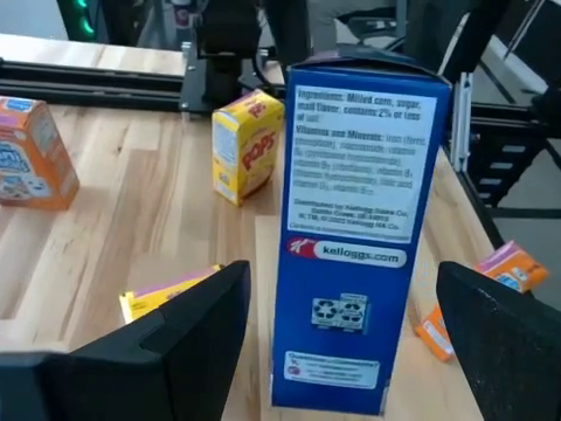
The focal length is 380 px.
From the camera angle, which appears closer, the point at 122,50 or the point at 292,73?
the point at 292,73

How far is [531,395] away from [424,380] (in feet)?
1.123

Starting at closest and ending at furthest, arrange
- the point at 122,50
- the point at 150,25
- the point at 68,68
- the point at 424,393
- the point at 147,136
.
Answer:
1. the point at 424,393
2. the point at 147,136
3. the point at 68,68
4. the point at 122,50
5. the point at 150,25

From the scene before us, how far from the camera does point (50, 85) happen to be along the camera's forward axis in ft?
1.913

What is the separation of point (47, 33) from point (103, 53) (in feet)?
7.147

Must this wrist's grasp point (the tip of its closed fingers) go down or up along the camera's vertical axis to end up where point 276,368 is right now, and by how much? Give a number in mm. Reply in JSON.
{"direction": "down", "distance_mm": 35}

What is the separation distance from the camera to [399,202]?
0.105 metres

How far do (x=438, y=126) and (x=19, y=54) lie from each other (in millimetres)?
743

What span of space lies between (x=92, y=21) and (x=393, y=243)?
2034mm

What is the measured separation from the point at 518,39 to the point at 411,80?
3733mm

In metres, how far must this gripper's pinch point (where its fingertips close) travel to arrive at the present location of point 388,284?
0.016

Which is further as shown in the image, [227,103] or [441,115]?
[227,103]

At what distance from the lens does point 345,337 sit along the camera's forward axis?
0.407ft

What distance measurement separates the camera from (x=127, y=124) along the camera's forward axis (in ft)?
1.869

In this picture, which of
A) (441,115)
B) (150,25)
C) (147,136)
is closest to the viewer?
(441,115)

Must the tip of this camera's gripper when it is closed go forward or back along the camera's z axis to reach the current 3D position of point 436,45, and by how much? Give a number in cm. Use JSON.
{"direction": "forward", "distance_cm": 2.5}

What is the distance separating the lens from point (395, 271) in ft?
0.370

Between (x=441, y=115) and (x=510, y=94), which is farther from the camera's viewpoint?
(x=510, y=94)

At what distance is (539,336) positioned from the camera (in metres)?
0.061

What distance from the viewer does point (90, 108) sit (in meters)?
0.586

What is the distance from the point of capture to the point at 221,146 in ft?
1.417

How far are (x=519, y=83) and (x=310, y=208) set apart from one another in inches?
136.80

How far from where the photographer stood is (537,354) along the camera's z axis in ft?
0.202

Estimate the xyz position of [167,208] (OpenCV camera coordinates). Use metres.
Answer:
(-0.136, -0.002, 0.474)

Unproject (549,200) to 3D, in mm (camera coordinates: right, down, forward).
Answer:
(1482, -55, 1945)

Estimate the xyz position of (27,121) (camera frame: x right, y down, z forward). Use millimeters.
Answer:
(-233, -83, 371)

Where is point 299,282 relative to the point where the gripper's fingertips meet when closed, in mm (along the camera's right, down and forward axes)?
(-14, 3, 12)
